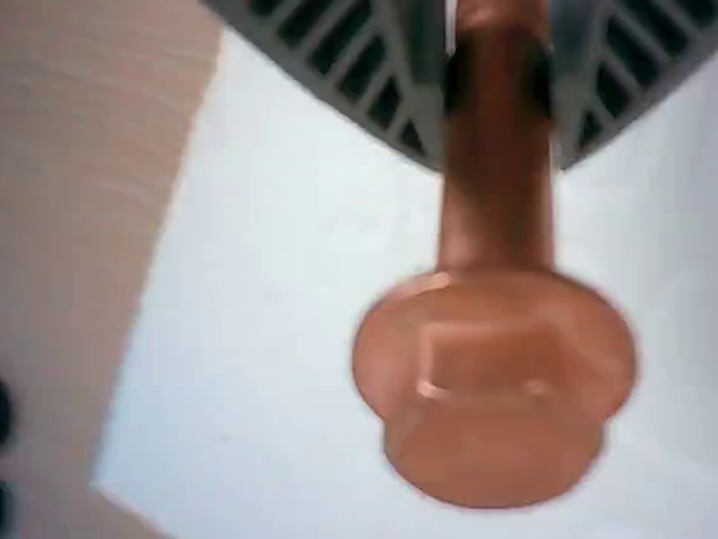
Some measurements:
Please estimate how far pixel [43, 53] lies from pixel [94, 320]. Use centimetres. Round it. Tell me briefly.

I get 14 centimeters.

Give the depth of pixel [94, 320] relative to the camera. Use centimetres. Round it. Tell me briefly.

Its depth is about 29 centimeters.

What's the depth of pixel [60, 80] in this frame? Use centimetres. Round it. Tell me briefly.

Roughly 27 centimeters.

